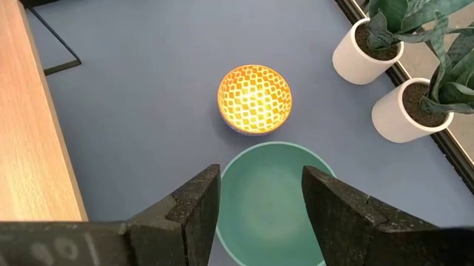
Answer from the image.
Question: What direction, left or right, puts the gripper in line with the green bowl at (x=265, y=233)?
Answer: Right.

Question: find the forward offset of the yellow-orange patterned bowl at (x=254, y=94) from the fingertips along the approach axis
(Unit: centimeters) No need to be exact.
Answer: About 29 cm.

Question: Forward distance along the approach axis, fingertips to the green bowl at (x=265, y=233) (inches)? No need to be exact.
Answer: About 6 in.

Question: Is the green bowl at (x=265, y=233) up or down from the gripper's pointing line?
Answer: Down.

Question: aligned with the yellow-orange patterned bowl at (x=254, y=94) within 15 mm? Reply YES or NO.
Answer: NO.

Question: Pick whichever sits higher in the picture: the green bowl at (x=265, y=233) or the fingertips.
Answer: The fingertips.

